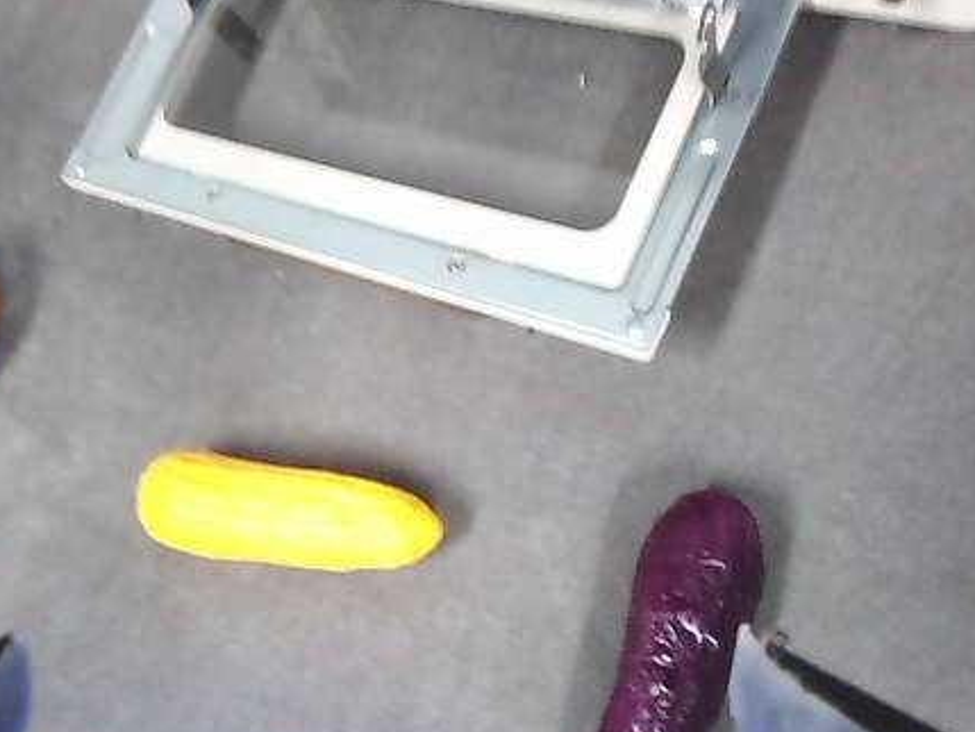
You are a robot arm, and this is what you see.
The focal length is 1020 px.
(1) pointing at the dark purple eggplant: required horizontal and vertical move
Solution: Slide 9.6cm to the right and 13.1cm down.
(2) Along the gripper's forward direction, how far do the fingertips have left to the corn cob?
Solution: That'd be 26.1cm.
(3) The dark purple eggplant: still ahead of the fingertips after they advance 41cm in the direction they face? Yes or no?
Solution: no
